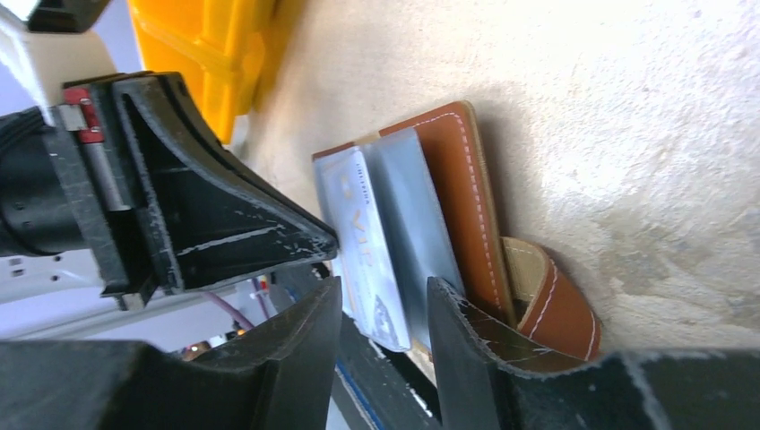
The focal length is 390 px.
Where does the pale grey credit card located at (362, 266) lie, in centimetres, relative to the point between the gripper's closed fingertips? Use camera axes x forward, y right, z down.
3.8, -1.0, -0.4
